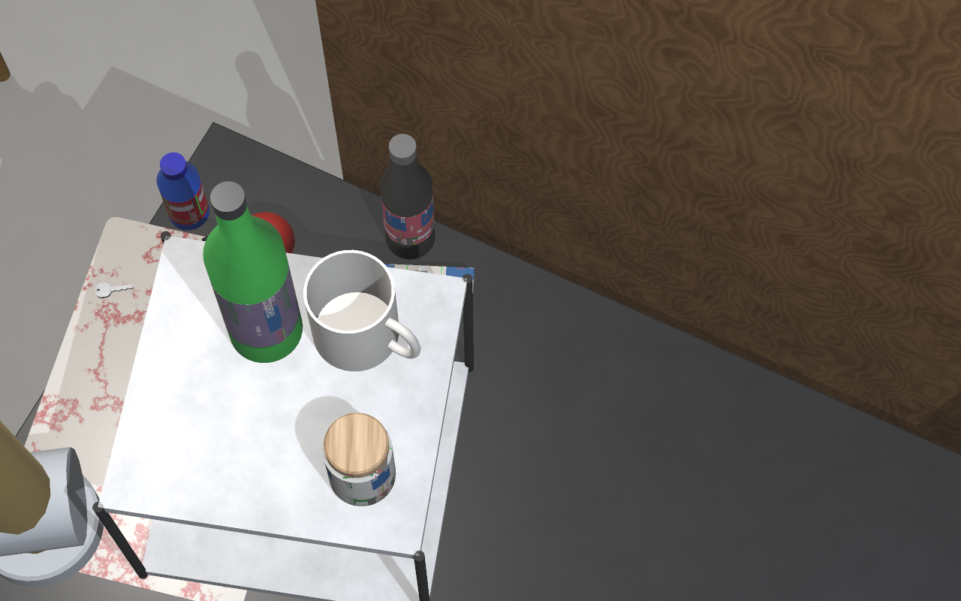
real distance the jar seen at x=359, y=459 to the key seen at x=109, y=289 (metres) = 0.6
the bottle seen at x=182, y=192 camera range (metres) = 2.1
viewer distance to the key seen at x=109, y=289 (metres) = 2.1
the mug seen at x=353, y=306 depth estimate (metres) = 1.9
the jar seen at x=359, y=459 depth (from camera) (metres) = 1.7
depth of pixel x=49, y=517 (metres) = 1.9
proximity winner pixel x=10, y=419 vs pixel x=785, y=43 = pixel x=785, y=43
